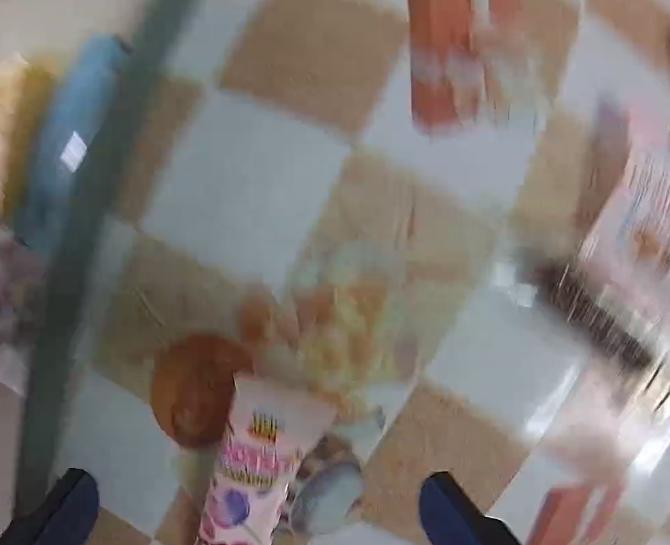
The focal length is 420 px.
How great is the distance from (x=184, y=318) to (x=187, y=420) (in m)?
0.052

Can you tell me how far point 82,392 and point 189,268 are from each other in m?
0.093

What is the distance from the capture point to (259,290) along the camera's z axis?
19.1 centimetres

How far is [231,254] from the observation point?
19.1 centimetres

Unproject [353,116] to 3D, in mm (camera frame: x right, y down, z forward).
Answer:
(11, -74, 189)

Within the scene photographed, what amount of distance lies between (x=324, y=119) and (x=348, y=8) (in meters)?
0.066

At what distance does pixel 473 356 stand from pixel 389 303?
4.7cm

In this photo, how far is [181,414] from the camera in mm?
192

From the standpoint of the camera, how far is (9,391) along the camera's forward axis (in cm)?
18.5

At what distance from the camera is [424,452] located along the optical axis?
7.42 inches

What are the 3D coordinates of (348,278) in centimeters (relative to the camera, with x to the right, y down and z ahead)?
(0.6, 0.3, 18.9)

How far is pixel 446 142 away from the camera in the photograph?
18.6 centimetres

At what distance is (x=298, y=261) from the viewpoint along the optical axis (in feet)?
0.623

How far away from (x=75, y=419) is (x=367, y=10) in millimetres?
271

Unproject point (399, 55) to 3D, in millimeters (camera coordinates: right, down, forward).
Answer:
(35, -107, 186)

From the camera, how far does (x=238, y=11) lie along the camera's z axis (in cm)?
18.6

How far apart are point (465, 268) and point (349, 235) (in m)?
0.055

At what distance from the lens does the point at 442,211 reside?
18.7cm
